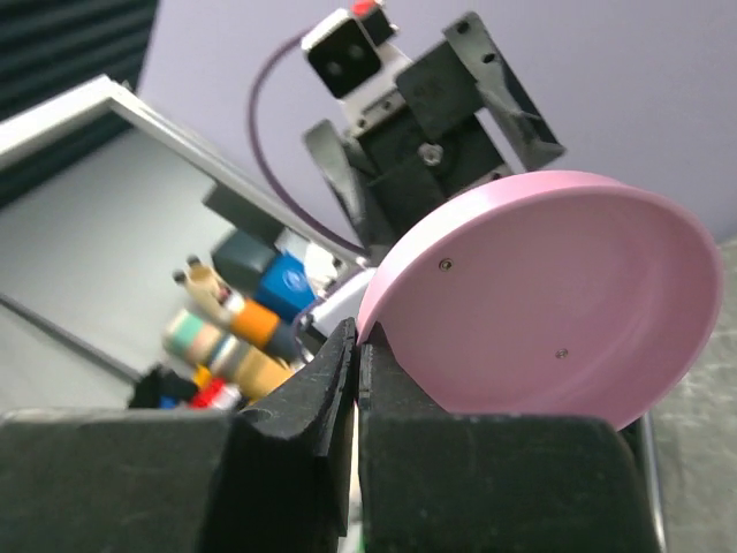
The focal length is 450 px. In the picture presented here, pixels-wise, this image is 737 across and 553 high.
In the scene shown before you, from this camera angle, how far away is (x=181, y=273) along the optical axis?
2.422 metres

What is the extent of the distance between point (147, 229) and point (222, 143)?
7.277 feet

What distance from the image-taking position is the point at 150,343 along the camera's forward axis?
2.427m

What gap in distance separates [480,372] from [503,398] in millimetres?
15

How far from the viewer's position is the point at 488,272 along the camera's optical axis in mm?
142

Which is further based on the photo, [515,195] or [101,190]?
[101,190]

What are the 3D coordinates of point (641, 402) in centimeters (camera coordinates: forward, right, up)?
(15.3, 9.0, -4.4)

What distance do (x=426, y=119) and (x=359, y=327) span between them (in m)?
0.190

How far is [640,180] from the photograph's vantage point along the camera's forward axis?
635 mm

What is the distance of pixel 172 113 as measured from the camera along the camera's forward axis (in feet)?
2.564

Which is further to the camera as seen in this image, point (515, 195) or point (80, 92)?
point (80, 92)

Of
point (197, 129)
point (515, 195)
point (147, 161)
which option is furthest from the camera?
point (147, 161)

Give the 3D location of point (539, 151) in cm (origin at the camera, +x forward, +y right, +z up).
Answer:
(21.2, 7.6, 5.7)

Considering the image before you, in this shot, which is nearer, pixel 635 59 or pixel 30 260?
pixel 635 59

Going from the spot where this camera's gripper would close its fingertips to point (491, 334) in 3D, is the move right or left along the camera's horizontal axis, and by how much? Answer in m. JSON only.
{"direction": "right", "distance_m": 0.046}

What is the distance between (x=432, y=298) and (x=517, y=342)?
0.141 ft

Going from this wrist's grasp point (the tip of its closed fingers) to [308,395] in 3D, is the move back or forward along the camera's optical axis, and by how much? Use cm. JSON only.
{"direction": "back", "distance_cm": 6.5}

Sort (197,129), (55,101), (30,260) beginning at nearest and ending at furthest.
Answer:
(55,101), (197,129), (30,260)

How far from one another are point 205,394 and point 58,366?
79.3 cm

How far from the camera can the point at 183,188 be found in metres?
2.909

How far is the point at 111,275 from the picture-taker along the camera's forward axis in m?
2.517

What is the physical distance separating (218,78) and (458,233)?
72.1 centimetres

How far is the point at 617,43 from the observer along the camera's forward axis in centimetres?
53.9

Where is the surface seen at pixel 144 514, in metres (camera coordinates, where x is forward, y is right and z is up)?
(0.030, -0.015, -0.016)

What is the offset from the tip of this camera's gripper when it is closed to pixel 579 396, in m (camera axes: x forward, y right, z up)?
(0.019, 0.081, -0.027)

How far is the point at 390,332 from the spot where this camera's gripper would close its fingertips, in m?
0.011

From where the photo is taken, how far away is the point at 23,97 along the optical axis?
219.2 centimetres
